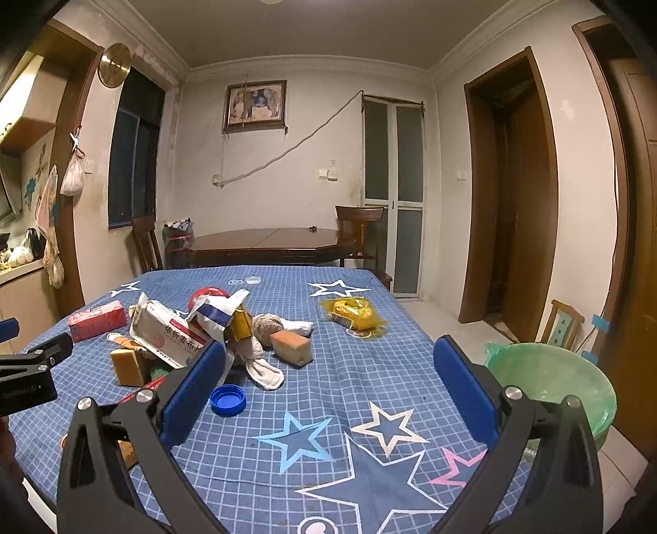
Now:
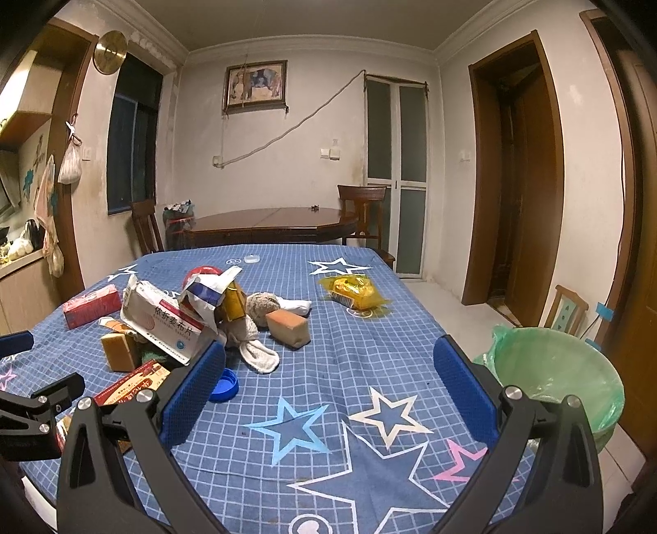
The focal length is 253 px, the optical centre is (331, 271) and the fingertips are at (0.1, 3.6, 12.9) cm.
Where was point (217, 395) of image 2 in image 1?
[226, 409]
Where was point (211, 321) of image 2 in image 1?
[220, 341]
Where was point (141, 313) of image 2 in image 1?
[151, 331]
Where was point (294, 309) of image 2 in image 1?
[296, 330]
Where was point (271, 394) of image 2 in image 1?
[277, 409]
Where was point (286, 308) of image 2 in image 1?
[289, 329]
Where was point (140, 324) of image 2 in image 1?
[150, 341]
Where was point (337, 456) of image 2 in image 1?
[341, 464]
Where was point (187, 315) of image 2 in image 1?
[196, 334]
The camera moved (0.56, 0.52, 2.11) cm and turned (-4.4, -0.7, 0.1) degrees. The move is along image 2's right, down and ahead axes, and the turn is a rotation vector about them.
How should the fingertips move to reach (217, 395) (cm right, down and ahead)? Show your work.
In image 1: (226, 409)
Lens distortion: noticeable, but triangulation still works here
Without the rotation = (226, 409) rotated by (4.4, 0.7, -0.1) degrees = (234, 384)
Parallax in x = 234 - 217 = 17 px
Pixels from centre = 234 - 331 = -97 px
Depth = (focal length * move right - pixels from centre * move ahead) / parallax = (253 * 0.56 - (-97) * 2.11) / 17 = (141.68 - (-204.67)) / 17 = 346.35 / 17 = 20.4 cm
Right of the camera ≈ -11.0 cm
Down from the camera ≈ 12.0 cm
From the fingertips = (right, down, depth) - fingertips = (-11.0, 12.0, 20.4) - (0.1, 3.6, 12.9) = (-11.1, 8.4, 7.5) cm
Between the fingers? no
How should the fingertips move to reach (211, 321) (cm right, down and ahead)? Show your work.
In image 1: (220, 341)
Lens distortion: noticeable, but triangulation still works here
Without the rotation = (220, 341) rotated by (4.4, 0.7, -0.1) degrees = (226, 320)
Parallax in x = 226 - 211 = 15 px
Pixels from centre = 226 - 331 = -105 px
Depth = (focal length * move right - pixels from centre * move ahead) / parallax = (253 * 0.56 - (-105) * 2.11) / 15 = (141.68 - (-221.55)) / 15 = 363.23 / 15 = 24.2 cm
Right of the camera ≈ -12.7 cm
Down from the camera ≈ 5.4 cm
From the fingertips = (right, down, depth) - fingertips = (-12.7, 5.4, 24.2) - (0.1, 3.6, 12.9) = (-12.8, 1.8, 11.3) cm
Between the fingers? no
